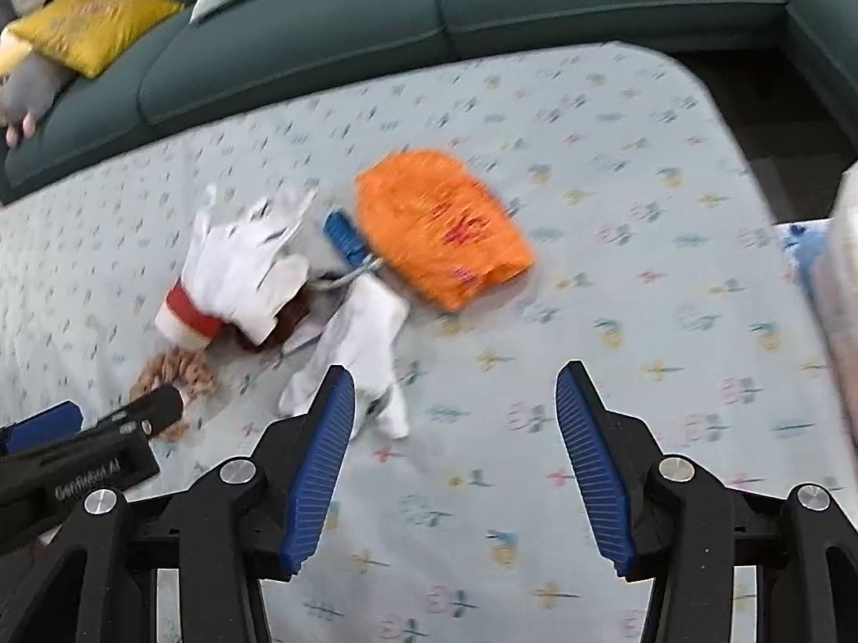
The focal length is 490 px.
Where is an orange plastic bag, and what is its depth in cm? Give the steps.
Location: (423, 213)
Endpoints: (385, 260), (489, 191)
Size in pixels = √((489 - 385)² + (260 - 191)²) = 125 px
True size ≈ 8.5 cm
Depth = focal length · true size / size in pixels = 490 · 8.5 / 125 = 33.3 cm
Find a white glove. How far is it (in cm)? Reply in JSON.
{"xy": [236, 276], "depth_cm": 26.5}
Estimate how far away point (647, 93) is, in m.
0.387
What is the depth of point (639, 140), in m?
0.354
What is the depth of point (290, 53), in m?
0.827
